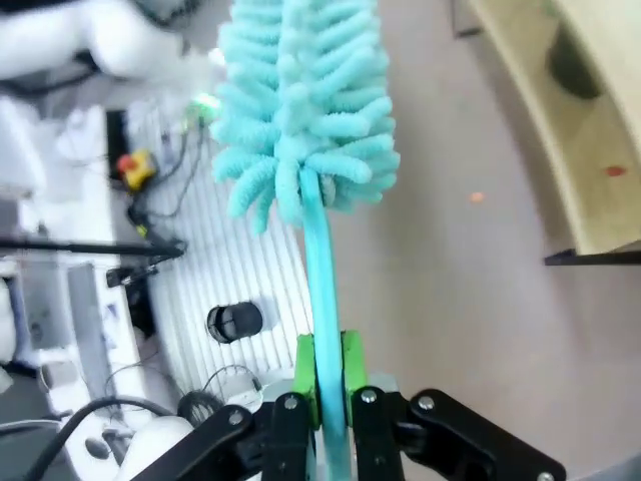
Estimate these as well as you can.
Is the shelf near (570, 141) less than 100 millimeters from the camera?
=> No.
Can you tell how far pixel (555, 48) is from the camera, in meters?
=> 0.324 meters.
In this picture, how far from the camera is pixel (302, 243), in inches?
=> 23.7 inches.
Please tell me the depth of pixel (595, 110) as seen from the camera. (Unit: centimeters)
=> 31.0 centimeters.
